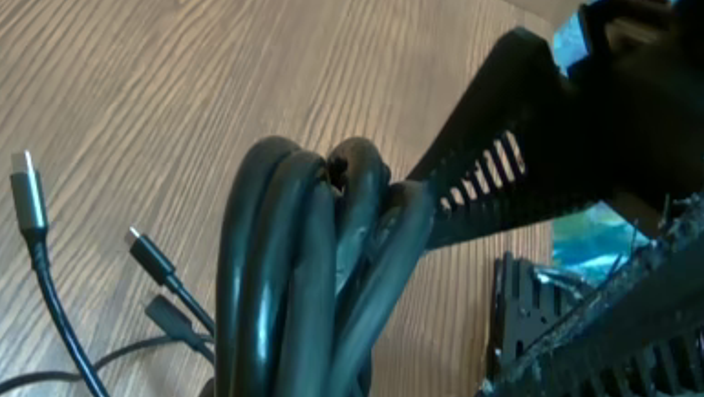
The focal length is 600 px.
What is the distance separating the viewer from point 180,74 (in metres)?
0.53

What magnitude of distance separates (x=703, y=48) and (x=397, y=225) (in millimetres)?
107

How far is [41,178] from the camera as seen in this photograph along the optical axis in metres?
0.42

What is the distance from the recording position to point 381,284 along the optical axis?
0.278ft

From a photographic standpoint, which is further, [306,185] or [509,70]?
[509,70]

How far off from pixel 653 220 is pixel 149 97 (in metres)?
0.42

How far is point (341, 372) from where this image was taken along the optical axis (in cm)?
7.9

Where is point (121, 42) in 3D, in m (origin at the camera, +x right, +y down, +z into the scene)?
(-0.211, -0.143, 0.521)

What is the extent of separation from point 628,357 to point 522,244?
0.47m

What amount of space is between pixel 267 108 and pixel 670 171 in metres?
0.42

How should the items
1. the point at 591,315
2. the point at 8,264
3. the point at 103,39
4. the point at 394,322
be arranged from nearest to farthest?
the point at 591,315
the point at 8,264
the point at 394,322
the point at 103,39

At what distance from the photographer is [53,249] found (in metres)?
0.40

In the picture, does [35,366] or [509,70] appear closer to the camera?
[509,70]

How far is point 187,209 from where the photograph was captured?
0.46m

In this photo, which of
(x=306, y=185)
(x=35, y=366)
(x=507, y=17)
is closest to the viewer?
(x=306, y=185)

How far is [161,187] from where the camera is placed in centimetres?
46.0

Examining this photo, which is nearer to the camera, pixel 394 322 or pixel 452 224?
pixel 452 224

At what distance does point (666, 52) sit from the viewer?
0.520 ft

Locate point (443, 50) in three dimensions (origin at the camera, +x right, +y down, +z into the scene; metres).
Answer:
(0.100, -0.168, 0.696)

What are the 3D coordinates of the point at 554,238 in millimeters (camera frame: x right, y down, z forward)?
(191, 39, 603)

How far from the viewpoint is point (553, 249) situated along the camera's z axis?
1.956 feet

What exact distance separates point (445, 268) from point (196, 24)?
32.9cm
